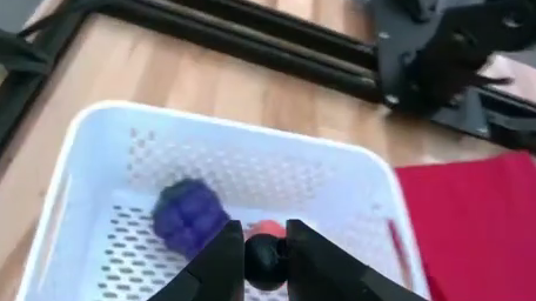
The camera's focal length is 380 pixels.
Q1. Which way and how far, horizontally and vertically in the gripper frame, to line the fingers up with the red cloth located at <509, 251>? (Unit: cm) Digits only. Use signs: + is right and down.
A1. [+24.0, +12.5]

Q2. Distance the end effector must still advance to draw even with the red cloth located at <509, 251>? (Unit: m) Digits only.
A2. 0.195

